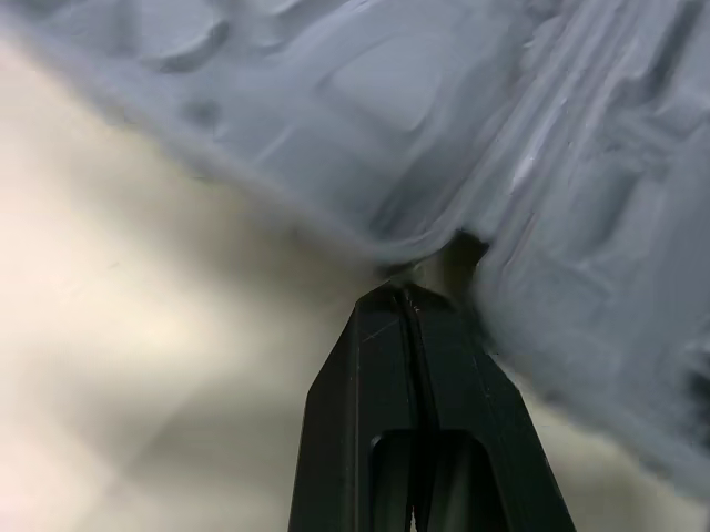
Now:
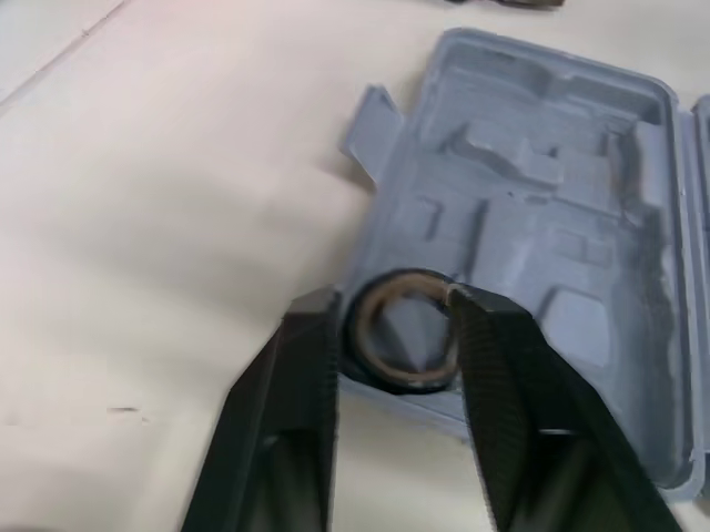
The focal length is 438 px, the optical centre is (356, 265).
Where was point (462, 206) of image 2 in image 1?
out of view
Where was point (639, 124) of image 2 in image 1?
out of view
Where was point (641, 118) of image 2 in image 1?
out of view
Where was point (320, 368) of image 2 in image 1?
on the gripper
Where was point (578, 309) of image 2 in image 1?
[426, 60]
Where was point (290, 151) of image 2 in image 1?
out of view
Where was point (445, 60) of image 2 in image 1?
out of view
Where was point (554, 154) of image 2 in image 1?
out of view
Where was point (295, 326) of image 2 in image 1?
on the gripper
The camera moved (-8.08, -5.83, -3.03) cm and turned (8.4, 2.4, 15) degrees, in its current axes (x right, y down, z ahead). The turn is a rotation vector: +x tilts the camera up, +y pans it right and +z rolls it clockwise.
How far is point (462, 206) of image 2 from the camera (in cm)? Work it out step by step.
Same point in image 1: out of view, so can't triangulate
Depth ≈ 18.2 cm
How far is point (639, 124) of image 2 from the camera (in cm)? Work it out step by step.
Same point in image 1: out of view, so can't triangulate
Depth ≈ 20.0 cm
